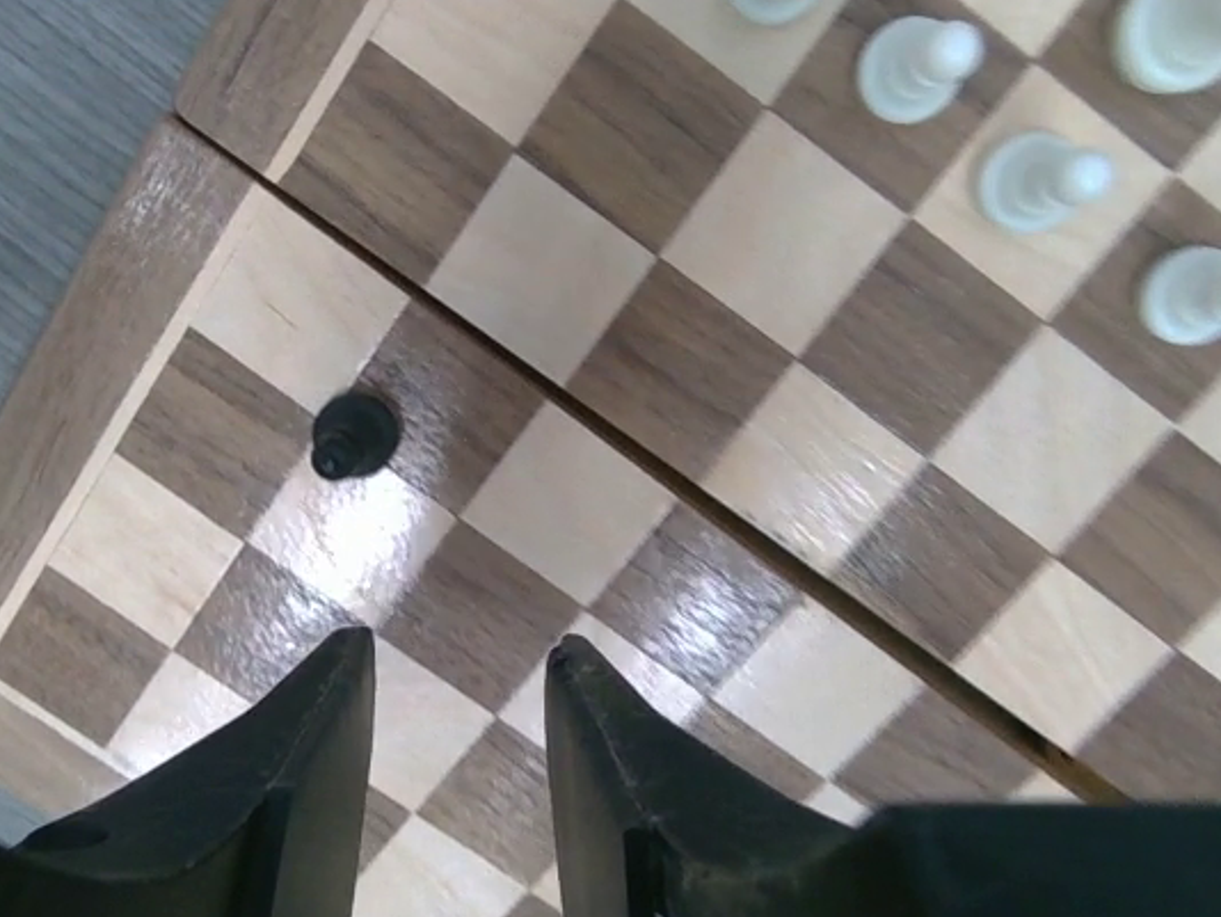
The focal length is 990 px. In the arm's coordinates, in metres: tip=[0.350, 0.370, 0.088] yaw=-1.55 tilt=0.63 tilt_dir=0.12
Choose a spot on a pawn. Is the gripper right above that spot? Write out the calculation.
Pawn: pixel (1208, 298)
Spot straight below the gripper: (473, 564)
Offset right in the image ≈ 0.120 m
Offset up in the image ≈ 0.051 m
Image right, in the arm's axes = (cos(yaw), sin(yaw)) = (cos(-1.55), sin(-1.55)) = (0.021, -1.000)
Image up, in the arm's axes = (-sin(yaw), cos(yaw)) = (1.000, 0.021)
Move = offset right × image right + offset up × image up = 0.120 × (0.021, -1.000) + 0.051 × (1.000, 0.021) = (0.054, -0.119) m
Target = tip + move = (0.350, 0.370) + (0.054, -0.119) = (0.404, 0.251) m
Length of the move = √(0.054² + (-0.119)²) = 0.131 m
Lined up (within 0.02 m)? 0.131 ≥ 0.02, so no
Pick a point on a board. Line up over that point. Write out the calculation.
Board: pixel (609, 161)
Spot straight below the gripper: (473, 564)
Offset right in the image ≈ 0.024 m
Offset up in the image ≈ 0.073 m
Image right, in the arm's axes = (cos(yaw), sin(yaw)) = (cos(-1.55), sin(-1.55)) = (0.021, -1.000)
Image up, in the arm's axes = (-sin(yaw), cos(yaw)) = (1.000, 0.021)
Move = offset right × image right + offset up × image up = 0.024 × (0.021, -1.000) + 0.073 × (1.000, 0.021) = (0.074, -0.022) m
Target = tip + move = (0.350, 0.370) + (0.074, -0.022) = (0.424, 0.348) m
Length of the move = √(0.074² + (-0.022)²) = 0.077 m
Lined up before the move (within 0.02 m)? 0.077 ≥ 0.02, so no
